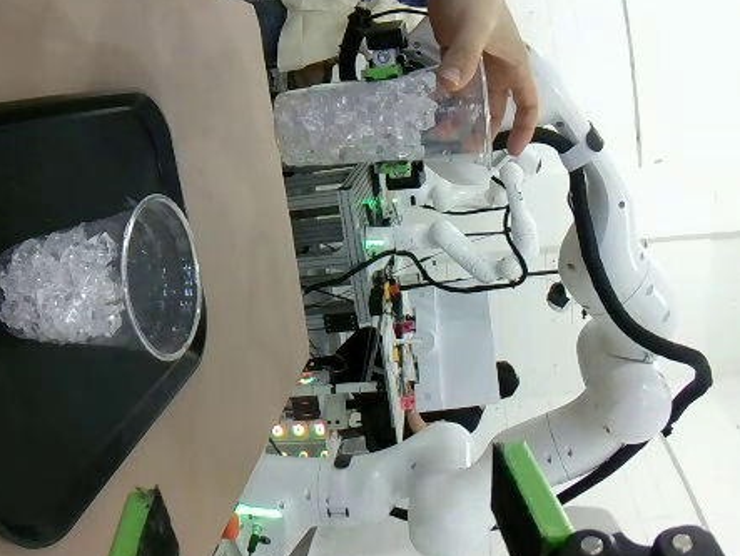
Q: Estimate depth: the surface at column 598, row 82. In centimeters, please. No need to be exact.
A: 378
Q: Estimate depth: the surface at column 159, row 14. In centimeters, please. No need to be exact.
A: 54
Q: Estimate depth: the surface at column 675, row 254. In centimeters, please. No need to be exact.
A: 404
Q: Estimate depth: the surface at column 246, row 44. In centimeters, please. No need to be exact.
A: 81
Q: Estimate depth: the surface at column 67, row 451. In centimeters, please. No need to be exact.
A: 37
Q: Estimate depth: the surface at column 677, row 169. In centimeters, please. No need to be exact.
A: 386
